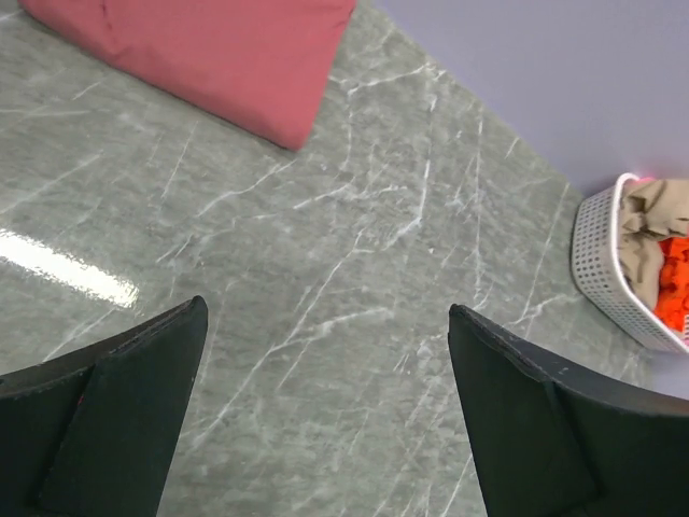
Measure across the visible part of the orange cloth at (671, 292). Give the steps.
Actual span: about 15.2 cm
Edges: (671, 238), (671, 327)
Span in pixels = 327 - 238 = 89 px
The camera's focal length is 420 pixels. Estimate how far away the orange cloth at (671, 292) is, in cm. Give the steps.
Distance = focal length * actual span / span in pixels = 420 * 15.2 / 89 = 71.7 cm
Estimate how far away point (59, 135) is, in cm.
34.3
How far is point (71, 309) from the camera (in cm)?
32.5
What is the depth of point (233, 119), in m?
0.41
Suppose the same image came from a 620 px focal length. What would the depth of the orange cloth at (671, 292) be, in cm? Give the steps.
Distance = focal length * actual span / span in pixels = 620 * 15.2 / 89 = 105.9 cm
